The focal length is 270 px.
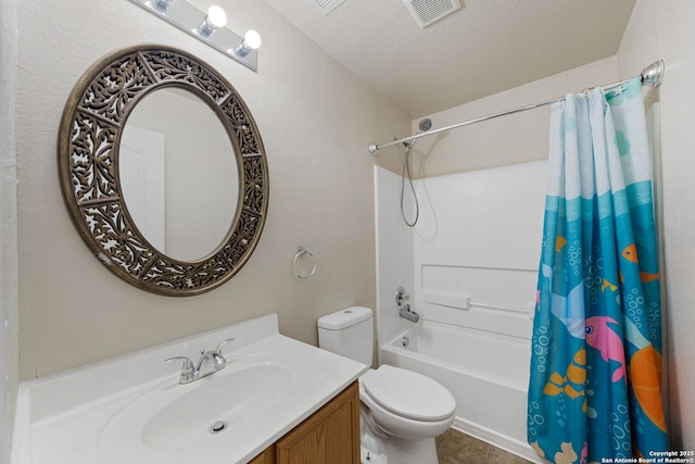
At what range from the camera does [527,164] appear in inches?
75.0

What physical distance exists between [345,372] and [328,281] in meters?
0.69

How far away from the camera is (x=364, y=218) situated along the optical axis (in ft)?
6.17

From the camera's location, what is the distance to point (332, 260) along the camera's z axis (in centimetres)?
161

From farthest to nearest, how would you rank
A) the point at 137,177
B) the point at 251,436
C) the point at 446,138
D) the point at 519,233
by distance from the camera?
the point at 446,138, the point at 519,233, the point at 137,177, the point at 251,436

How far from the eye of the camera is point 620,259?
3.57 ft

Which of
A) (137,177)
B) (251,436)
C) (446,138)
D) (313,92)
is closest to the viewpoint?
(251,436)

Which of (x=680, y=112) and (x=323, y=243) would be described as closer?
(x=680, y=112)

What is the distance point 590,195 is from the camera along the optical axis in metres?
1.20

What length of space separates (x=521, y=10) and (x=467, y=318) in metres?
1.99

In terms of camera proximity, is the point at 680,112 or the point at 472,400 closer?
the point at 680,112

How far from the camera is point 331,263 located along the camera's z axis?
160cm

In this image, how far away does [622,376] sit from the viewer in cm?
105

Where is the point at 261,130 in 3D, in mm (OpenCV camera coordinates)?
(-405, -473, 1248)

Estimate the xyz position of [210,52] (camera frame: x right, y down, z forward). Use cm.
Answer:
(-56, -73, 108)

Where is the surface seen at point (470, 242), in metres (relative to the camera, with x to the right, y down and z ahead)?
(0.99, 0.09, 2.14)

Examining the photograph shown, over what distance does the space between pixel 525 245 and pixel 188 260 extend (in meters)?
2.09

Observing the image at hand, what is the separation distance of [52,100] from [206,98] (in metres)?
0.44

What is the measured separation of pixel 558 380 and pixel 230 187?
1.71 meters

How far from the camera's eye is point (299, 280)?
1402mm

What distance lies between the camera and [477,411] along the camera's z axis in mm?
1612

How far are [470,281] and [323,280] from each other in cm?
130

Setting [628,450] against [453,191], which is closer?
[628,450]
